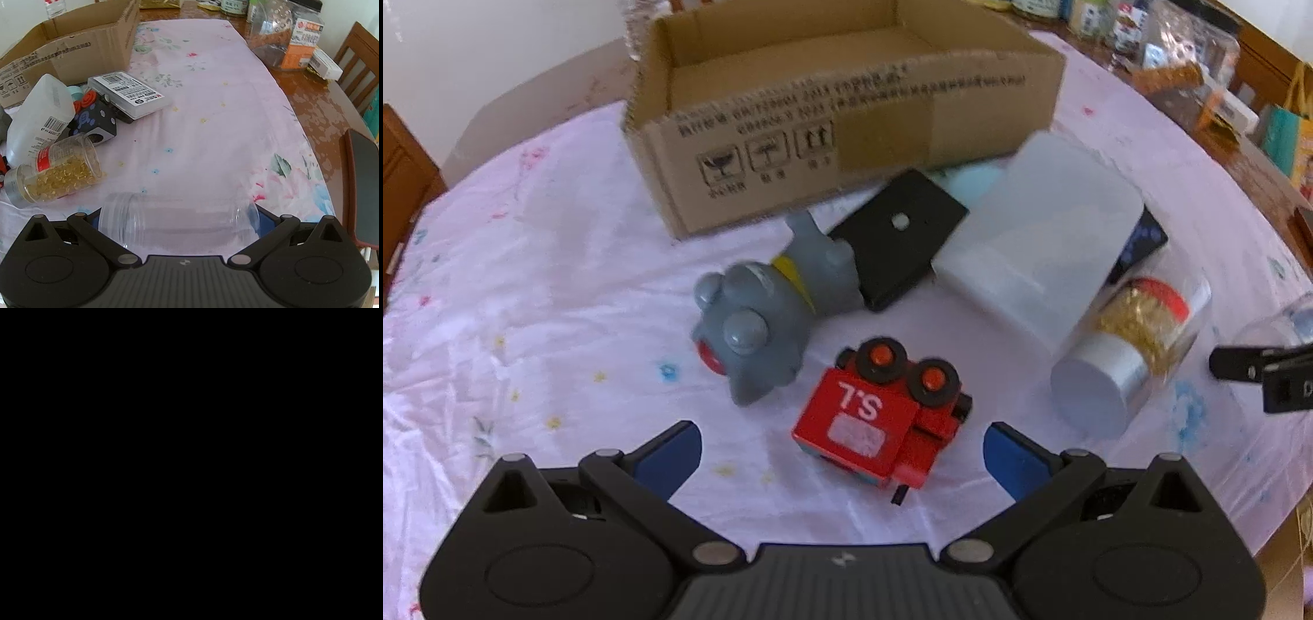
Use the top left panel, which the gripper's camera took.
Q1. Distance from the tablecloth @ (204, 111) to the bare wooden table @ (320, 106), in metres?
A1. Around 0.183 metres

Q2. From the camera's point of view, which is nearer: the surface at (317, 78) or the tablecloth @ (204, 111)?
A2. The tablecloth @ (204, 111)

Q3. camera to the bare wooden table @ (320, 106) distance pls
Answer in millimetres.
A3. Around 232 millimetres

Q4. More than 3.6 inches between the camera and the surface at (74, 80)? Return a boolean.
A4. True

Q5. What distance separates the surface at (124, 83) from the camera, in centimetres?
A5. Around 19.8 centimetres

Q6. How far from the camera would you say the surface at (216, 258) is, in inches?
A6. Around 2.2 inches

